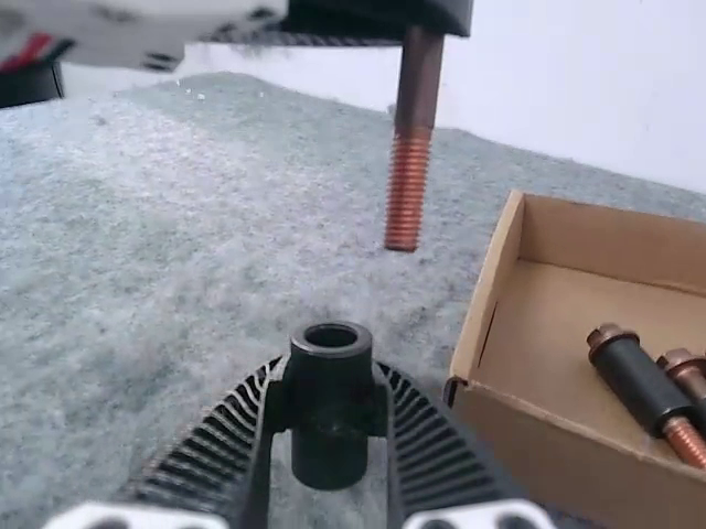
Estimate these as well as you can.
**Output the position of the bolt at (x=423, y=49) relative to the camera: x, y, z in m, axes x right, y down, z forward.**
[0.013, -0.048, 0.110]

